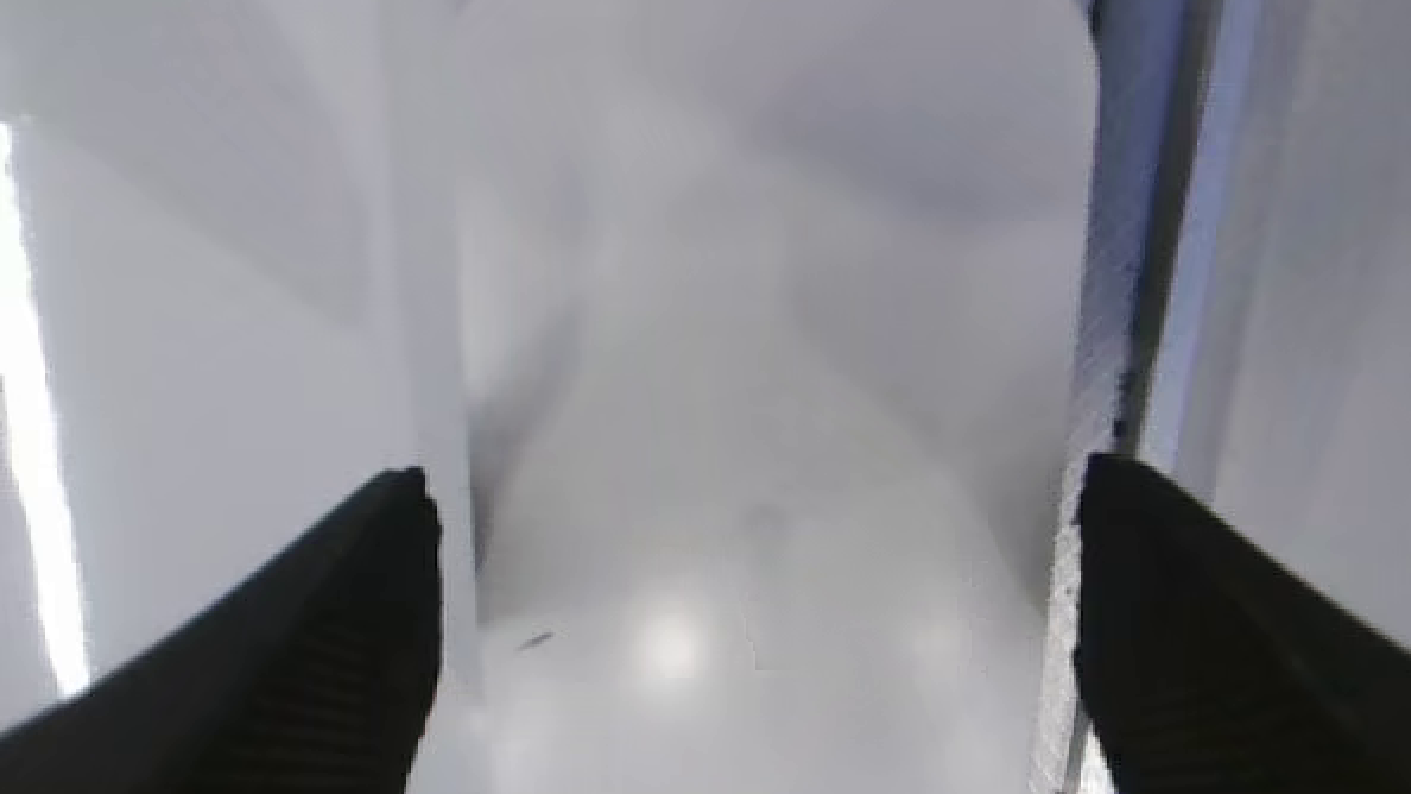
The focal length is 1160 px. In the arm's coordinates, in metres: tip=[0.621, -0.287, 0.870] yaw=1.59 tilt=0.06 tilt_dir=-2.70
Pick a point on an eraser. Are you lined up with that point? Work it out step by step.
Eraser: at (766, 360)
Where the gripper would land: (754, 493)
Gap right in the image ≈ 0.001 m
Gap up in the image ≈ 0.016 m
Image right, in the arm's axes = (cos(yaw), sin(yaw)) = (cos(1.59), sin(1.59)) = (-0.019, 1.000)
Image up, in the arm's axes = (-sin(yaw), cos(yaw)) = (-1.000, -0.019)
Move = gap right × image right + gap up × image up = 0.001 × (-0.019, 1.000) + 0.016 × (-1.000, -0.019) = (-0.016, 0.001) m
Goal = tip + move = (0.621, -0.287) + (-0.016, 0.001) = (0.605, -0.286) m
Distance to move = √((-0.016)² + 0.001²) = 0.016 m
Lined up (within 0.02 m)? 0.016 < 0.02, so yes
